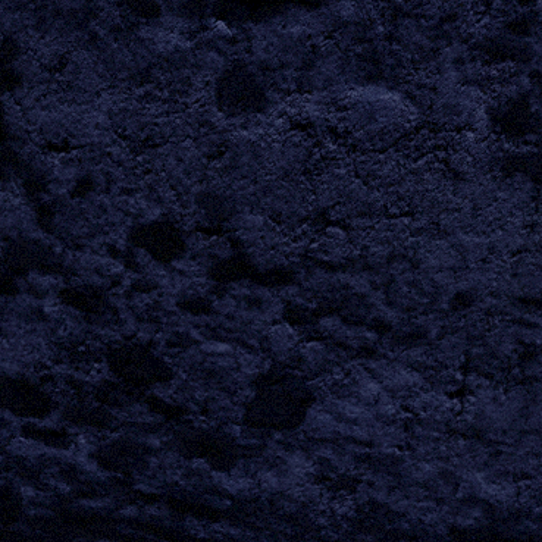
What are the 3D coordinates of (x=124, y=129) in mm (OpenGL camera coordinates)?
(-482, 461, -1470)

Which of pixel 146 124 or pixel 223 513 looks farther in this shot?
pixel 223 513

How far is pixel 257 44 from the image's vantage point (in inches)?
55.5

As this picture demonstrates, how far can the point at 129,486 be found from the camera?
183cm

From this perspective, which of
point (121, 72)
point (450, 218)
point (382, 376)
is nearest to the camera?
point (121, 72)

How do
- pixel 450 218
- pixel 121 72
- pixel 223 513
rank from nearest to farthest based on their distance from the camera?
pixel 121 72 < pixel 450 218 < pixel 223 513

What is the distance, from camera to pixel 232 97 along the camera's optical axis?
1.45 metres

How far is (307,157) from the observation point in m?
1.50

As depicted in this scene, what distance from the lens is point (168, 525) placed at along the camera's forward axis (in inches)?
73.8

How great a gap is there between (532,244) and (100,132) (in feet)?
4.71

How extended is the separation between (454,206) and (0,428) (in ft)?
6.03

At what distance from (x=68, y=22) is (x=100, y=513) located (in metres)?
1.81

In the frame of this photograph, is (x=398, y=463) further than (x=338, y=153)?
Yes

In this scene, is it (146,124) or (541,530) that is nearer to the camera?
(146,124)

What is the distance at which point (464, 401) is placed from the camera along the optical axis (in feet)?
5.69

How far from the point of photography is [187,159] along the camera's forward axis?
59.0 inches

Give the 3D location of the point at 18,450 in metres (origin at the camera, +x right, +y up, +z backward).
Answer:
(-1.00, -0.70, -1.79)

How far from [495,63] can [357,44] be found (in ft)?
1.34

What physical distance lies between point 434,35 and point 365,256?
0.69m

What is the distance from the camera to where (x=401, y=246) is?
1.58m

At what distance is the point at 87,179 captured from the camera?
1.51 metres

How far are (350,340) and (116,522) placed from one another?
119cm

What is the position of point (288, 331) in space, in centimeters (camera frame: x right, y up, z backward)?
(5, -21, -166)
